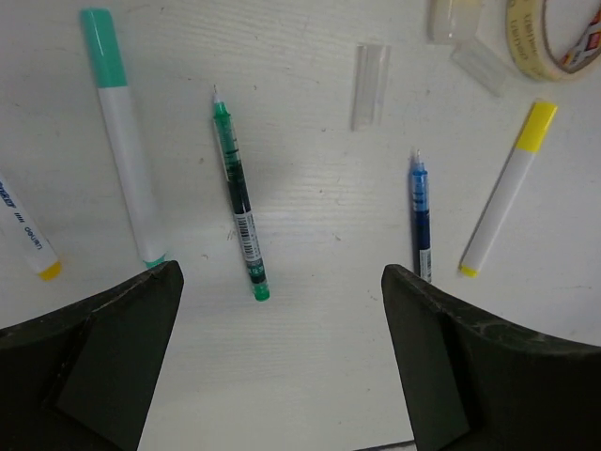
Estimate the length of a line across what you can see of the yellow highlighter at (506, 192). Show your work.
Actual size ≈ 12.2 cm
Opposite edges: (468, 275), (548, 102)
Size in the image = √((548 - 468)² + (275 - 102)²) = 191 px
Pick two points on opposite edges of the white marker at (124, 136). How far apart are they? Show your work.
Actual size ≈ 1.3 cm
Opposite edges: (110, 140), (138, 133)
Size in the image = √((138 - 110)² + (140 - 133)²) = 29 px
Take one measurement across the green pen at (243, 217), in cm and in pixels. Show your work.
Actual size ≈ 12.3 cm
Opposite edges: (215, 86), (261, 300)
Size in the image = √((261 - 215)² + (300 - 86)²) = 219 px
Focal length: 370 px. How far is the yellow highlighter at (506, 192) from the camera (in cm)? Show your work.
Distance from the camera = focal length · actual size / size in the image = 370 · 12.2 / 191 = 23.6 cm
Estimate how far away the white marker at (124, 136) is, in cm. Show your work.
Distance from the camera = focal length · actual size / size in the image = 370 · 1.3 / 29 = 16.6 cm
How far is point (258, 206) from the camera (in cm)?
20.8
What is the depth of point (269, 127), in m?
0.193
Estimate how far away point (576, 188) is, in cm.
26.6
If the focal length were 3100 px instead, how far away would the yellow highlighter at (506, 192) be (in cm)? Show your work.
Distance from the camera = focal length · actual size / size in the image = 3100 · 12.2 / 191 = 198.0 cm
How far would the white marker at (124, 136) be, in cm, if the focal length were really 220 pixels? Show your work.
Distance from the camera = focal length · actual size / size in the image = 220 · 1.3 / 29 = 9.9 cm
